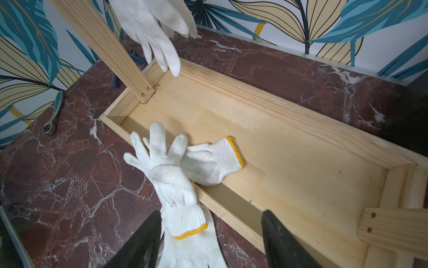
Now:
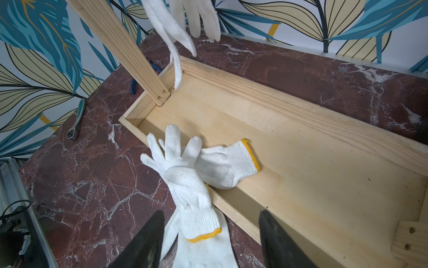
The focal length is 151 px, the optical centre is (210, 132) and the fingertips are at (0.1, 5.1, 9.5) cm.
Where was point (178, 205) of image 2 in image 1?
[164, 204]
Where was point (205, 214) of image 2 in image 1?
[191, 211]
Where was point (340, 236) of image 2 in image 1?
[315, 224]
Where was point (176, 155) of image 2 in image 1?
[161, 154]
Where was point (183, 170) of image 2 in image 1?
[168, 168]
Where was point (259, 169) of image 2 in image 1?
[243, 165]
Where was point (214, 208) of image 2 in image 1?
[199, 205]
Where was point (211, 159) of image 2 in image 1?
[197, 156]
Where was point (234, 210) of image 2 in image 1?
[219, 205]
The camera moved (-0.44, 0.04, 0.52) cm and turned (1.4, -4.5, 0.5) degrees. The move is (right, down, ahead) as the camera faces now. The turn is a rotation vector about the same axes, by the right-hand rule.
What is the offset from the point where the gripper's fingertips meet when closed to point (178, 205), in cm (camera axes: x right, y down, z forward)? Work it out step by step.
Same point in image 1: (164, 204)
Lens distortion: small
With the camera's turn undone = (164, 204) rotated by (-1.4, 4.5, -0.5) degrees = (177, 207)
Disparity in y = 207 - 205 = 2 px, too small to triangulate
Estimated depth ≈ 28.3 cm
Right of the camera ≈ -5.9 cm
Down from the camera ≈ 12.9 cm
Offset = (right, down, depth) - fingertips = (-5.9, 12.9, 28.3) - (0.1, 5.1, 9.5) = (-6.0, 7.8, 18.8) cm
Between the fingers? no
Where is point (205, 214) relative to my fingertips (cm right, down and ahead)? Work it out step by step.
Same point in image 1: (191, 211)
Lens distortion: small
With the camera's turn undone = (191, 211) rotated by (-1.4, 4.5, -0.5) degrees = (203, 215)
Disparity in x = 203 - 205 = -2 px, too small to triangulate
Estimated depth ≈ 25.9 cm
Right of the camera ≈ -0.9 cm
Down from the camera ≈ 13.2 cm
Offset = (right, down, depth) - fingertips = (-0.9, 13.2, 25.9) - (0.1, 5.1, 9.5) = (-1.0, 8.1, 16.4) cm
Between the fingers? no
